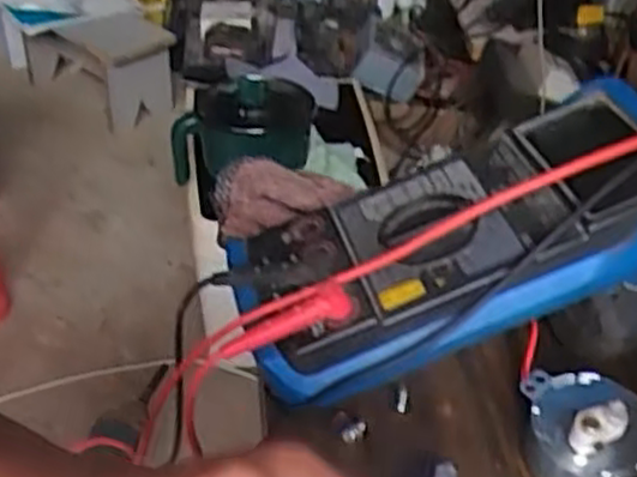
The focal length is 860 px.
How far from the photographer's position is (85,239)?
5.789 feet

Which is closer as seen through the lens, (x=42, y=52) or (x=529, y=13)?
(x=529, y=13)

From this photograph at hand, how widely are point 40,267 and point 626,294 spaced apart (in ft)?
4.517

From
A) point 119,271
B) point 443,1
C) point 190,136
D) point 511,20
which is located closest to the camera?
point 190,136

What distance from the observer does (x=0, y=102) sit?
1.962 m

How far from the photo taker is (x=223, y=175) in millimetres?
436

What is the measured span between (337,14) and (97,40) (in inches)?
23.77

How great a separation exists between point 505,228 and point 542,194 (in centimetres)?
2.1

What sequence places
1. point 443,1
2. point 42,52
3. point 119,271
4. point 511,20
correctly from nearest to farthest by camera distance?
1. point 119,271
2. point 511,20
3. point 443,1
4. point 42,52

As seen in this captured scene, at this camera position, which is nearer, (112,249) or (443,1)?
(112,249)

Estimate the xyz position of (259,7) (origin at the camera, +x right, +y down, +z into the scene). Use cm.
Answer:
(-15.8, -62.2, 235.5)

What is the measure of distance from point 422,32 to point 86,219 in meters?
0.872

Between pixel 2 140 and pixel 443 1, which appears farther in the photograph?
pixel 443 1

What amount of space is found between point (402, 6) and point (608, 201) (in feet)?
6.112

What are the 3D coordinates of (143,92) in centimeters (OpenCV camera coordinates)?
(-41.3, -34.3, 205.9)

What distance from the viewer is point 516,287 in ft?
1.078

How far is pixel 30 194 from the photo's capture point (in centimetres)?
177.1

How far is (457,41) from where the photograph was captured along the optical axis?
193.1 centimetres

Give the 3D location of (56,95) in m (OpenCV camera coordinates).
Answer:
(-0.622, -0.340, 2.085)

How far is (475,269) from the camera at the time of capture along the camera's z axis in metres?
0.337

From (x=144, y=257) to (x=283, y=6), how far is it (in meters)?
0.938

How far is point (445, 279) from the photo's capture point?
1.108 feet

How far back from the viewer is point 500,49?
1820mm
